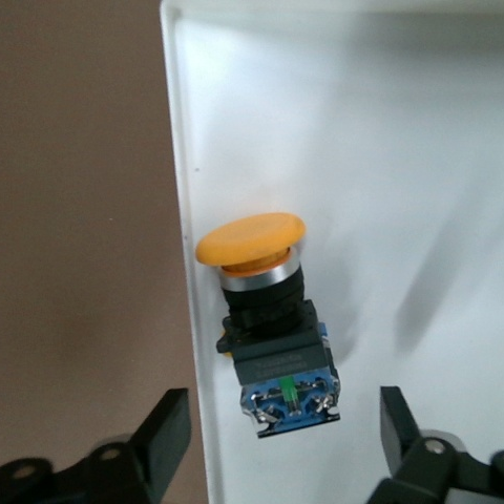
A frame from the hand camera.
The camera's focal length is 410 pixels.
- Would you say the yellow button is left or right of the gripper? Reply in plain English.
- That's left.
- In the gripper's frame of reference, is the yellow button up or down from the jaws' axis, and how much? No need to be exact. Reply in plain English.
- It's 62mm up.
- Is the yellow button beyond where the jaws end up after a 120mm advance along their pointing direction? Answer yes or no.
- No.
